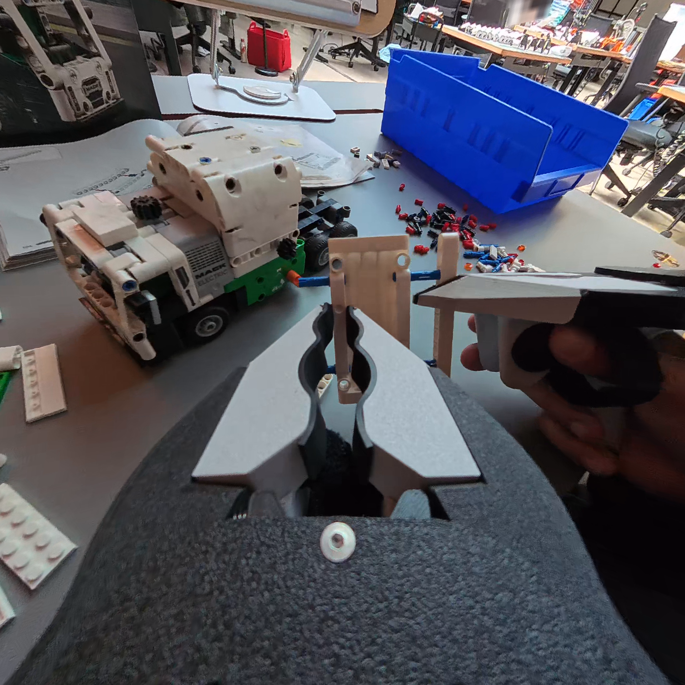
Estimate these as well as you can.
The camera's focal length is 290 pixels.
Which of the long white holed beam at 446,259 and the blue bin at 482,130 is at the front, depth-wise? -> The long white holed beam
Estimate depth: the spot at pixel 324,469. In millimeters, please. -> 159 millimetres
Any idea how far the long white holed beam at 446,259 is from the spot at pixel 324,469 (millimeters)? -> 129 millimetres
